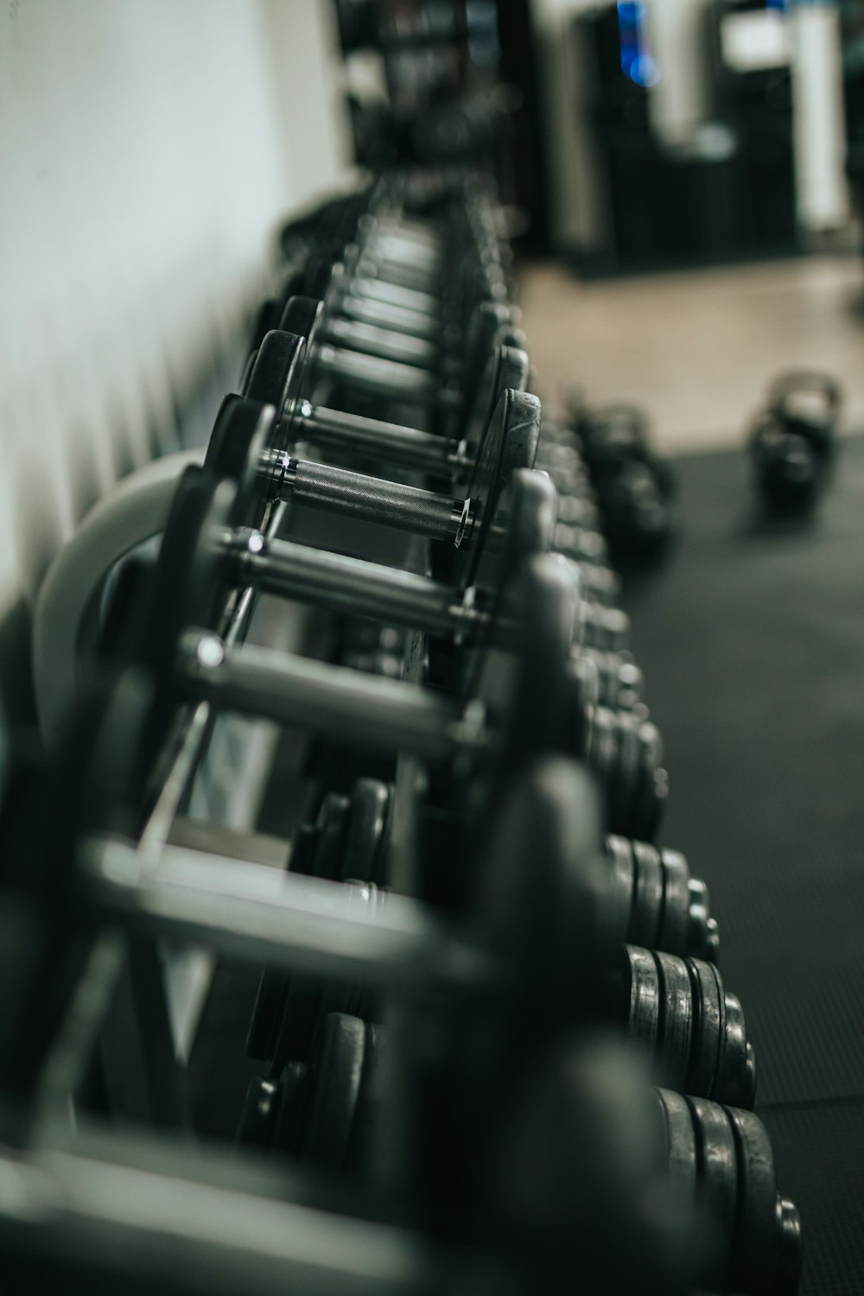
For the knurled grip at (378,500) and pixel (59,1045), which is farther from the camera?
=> knurled grip at (378,500)
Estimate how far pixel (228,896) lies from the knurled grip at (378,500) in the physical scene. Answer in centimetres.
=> 45.4
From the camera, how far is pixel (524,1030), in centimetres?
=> 75.8
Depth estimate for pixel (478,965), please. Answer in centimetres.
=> 77.4
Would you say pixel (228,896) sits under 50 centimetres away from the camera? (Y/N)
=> N
